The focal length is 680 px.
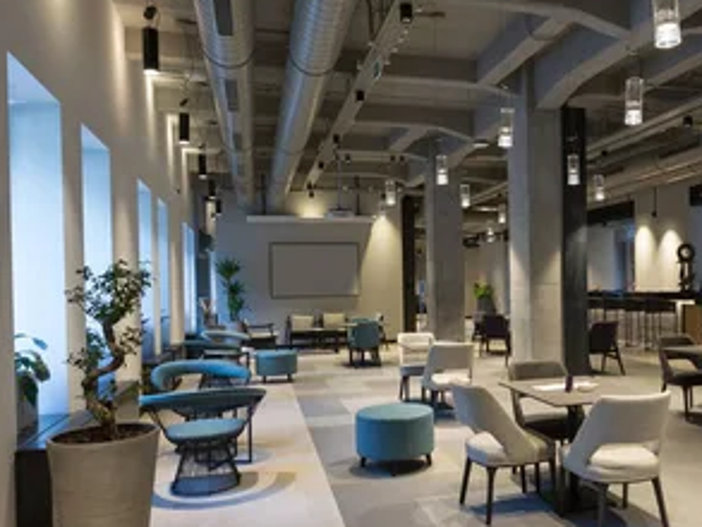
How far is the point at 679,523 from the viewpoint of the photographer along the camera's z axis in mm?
3816

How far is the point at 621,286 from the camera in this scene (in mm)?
21221

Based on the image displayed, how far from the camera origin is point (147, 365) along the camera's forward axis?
8.72 m

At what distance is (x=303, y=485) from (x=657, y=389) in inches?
203

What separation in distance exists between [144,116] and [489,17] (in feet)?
14.4

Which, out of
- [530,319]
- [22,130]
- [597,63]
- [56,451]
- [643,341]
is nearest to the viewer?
[56,451]

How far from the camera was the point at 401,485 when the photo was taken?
16.4ft

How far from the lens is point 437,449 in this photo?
6.02m

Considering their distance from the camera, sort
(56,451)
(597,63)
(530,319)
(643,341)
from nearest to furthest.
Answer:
(56,451)
(597,63)
(530,319)
(643,341)

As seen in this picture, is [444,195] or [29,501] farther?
[444,195]

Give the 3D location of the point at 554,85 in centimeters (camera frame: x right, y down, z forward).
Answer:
(258, -224, 838)

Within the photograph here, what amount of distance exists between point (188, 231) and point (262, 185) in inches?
103

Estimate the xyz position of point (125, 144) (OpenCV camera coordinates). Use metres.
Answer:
(-2.28, -1.23, 7.68)

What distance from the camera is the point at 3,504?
12.9ft

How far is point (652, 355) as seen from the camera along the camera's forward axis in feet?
38.7

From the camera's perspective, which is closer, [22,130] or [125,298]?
[125,298]

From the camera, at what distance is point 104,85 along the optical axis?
21.8 feet

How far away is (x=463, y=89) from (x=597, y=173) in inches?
155

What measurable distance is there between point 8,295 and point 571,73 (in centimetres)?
636

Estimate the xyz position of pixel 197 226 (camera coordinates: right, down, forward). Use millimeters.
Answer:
(-3386, -827, 16530)

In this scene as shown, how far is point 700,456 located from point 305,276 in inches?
485

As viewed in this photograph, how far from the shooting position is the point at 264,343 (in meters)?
14.0
